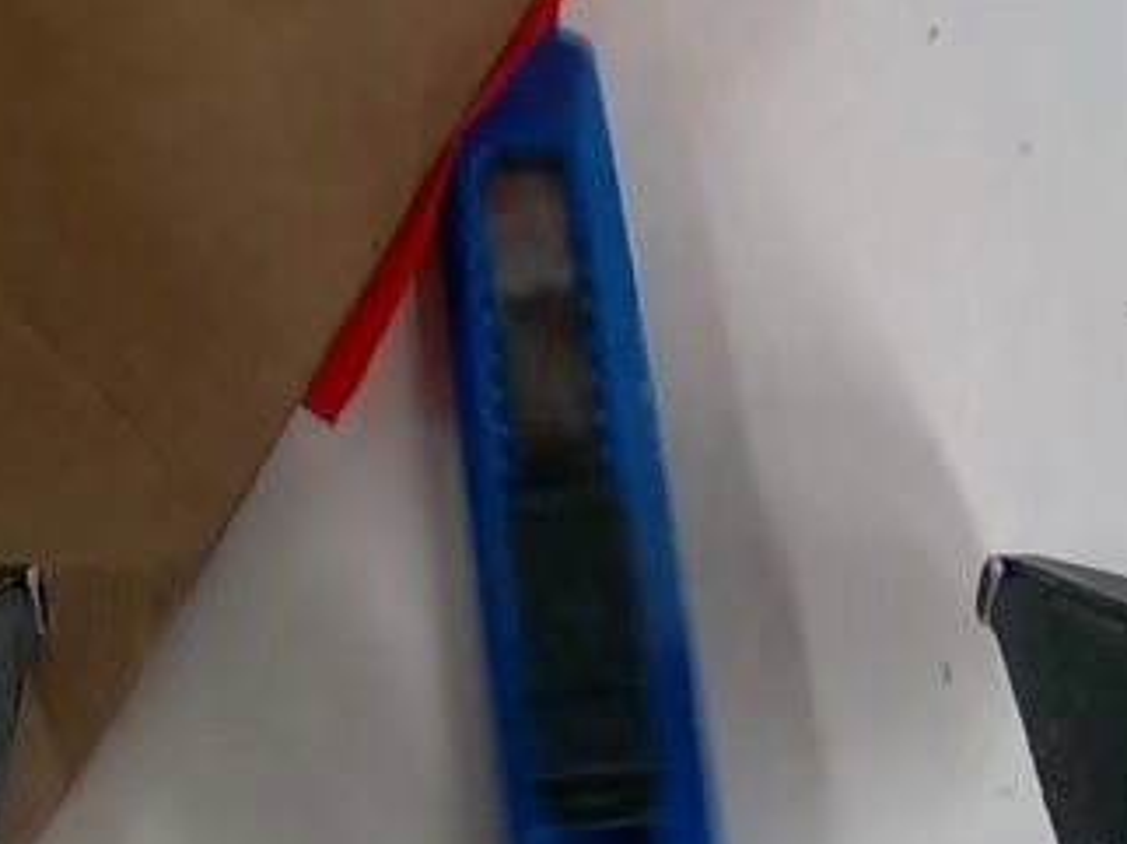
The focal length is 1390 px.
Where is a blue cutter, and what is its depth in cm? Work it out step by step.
Location: (600, 747)
Opposite edges: (494, 700), (692, 678)
Size in the image = √((692 − 494)² + (700 − 678)²) = 199 px
Actual size ≈ 1.6 cm
Depth = focal length × actual size ÷ size in the image = 1390 × 1.6 ÷ 199 = 11.2 cm
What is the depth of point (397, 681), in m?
0.11
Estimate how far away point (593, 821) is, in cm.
10.5
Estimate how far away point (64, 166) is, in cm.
10.5
